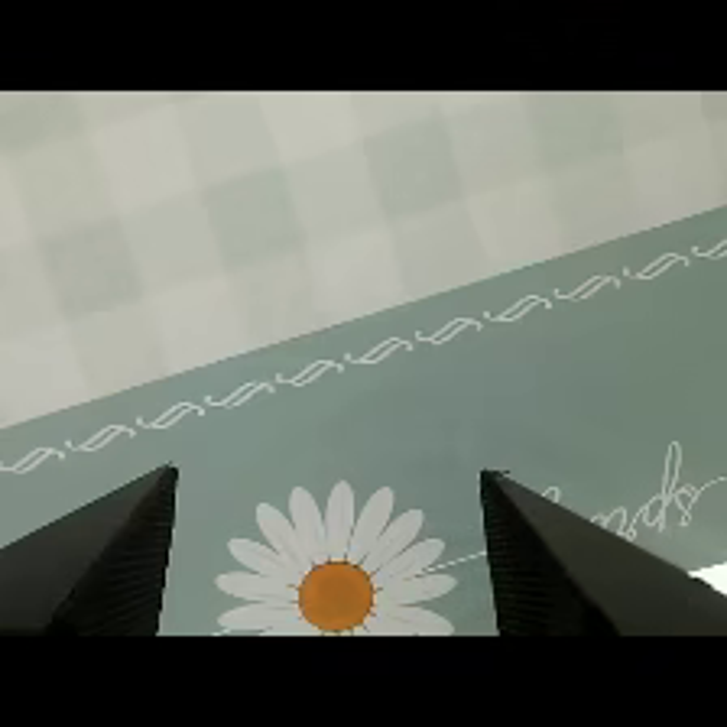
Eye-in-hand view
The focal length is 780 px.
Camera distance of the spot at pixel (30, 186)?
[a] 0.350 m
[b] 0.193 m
a
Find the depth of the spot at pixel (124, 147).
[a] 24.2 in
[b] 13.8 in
b
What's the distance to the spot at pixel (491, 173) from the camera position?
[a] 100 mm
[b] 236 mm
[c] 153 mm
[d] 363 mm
d
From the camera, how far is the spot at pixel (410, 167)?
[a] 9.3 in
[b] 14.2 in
b
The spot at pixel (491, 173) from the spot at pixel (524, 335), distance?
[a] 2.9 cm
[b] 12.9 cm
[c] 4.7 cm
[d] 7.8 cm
d
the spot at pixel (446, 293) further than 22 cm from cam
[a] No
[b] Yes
b
